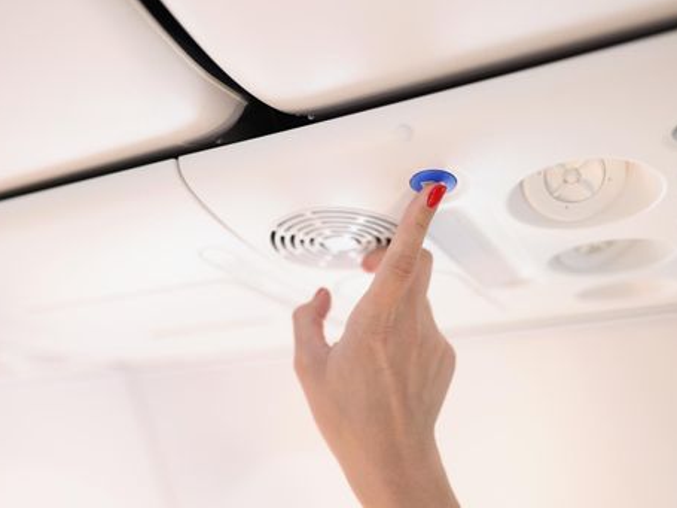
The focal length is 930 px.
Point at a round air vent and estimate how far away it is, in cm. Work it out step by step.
Location: (585, 192)
Endpoints: (508, 203), (664, 182)
Size in pixels = sqrt((664 - 508)^2 + (203 - 182)^2) = 157 px
Actual size ≈ 8.8 cm
Distance = focal length * actual size / size in pixels = 930 * 8.8 / 157 = 52.1 cm
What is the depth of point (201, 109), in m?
0.454
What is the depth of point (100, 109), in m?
0.447
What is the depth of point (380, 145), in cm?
45.1
